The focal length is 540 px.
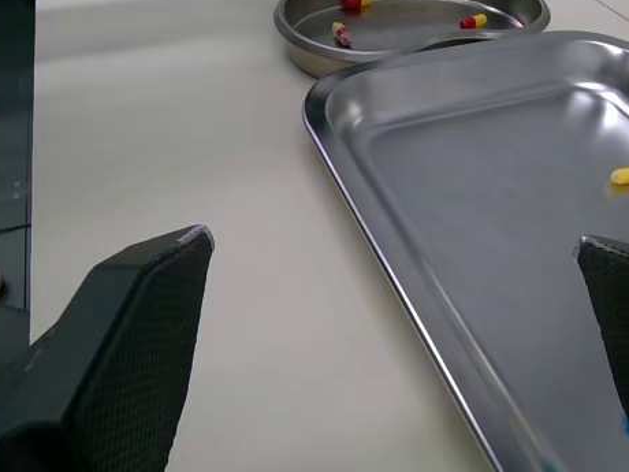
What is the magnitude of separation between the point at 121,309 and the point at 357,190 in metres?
0.155

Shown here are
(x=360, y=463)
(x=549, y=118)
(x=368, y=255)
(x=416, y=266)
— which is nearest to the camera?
(x=360, y=463)

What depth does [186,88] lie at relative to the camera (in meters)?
0.306

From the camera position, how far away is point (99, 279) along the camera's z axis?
0.076 m

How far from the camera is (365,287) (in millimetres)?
210

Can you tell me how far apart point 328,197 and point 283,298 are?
0.058 metres

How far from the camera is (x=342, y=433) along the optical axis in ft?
0.565

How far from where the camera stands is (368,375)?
18.5 cm

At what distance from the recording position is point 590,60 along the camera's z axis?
296mm

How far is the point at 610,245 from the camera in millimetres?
87

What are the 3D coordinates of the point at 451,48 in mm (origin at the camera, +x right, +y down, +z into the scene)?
(76, -104, 287)

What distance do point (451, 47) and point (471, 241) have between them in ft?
0.411

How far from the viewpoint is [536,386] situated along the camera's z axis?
17.9 cm

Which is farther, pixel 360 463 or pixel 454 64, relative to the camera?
pixel 454 64

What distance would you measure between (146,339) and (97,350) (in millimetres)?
10

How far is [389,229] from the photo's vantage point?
0.670 feet

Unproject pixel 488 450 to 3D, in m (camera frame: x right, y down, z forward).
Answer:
(0.047, 0.058, 0.144)

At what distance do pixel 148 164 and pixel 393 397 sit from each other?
16.0cm

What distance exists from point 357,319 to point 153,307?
132 mm

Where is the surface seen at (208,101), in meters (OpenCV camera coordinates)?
(-0.058, -0.074, 0.298)

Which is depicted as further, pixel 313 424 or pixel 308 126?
pixel 308 126

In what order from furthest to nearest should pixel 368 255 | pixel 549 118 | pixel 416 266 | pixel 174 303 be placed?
pixel 549 118 > pixel 368 255 > pixel 416 266 > pixel 174 303

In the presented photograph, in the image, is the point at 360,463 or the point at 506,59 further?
the point at 506,59
